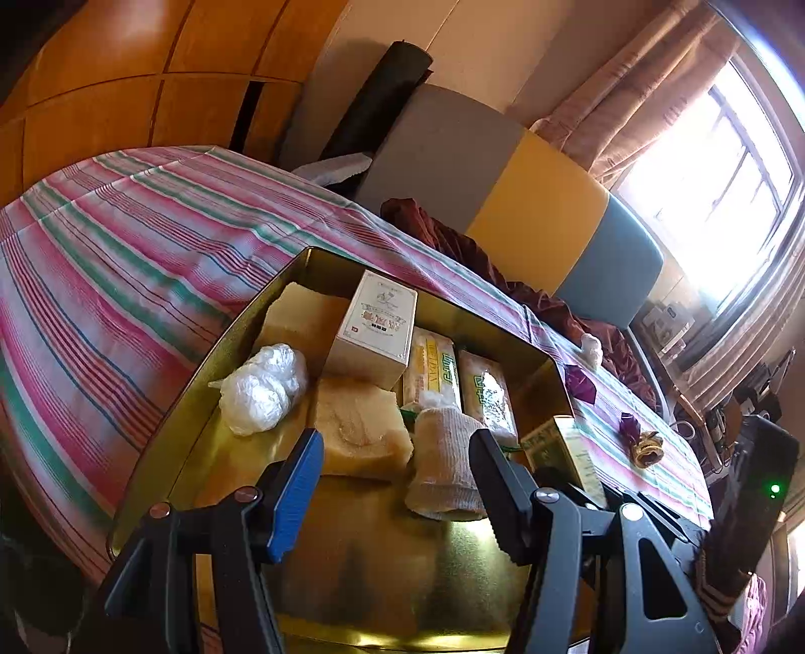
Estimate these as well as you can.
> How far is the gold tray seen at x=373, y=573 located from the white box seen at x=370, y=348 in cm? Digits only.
14
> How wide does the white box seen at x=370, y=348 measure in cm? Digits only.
5
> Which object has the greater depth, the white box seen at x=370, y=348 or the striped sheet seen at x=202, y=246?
striped sheet
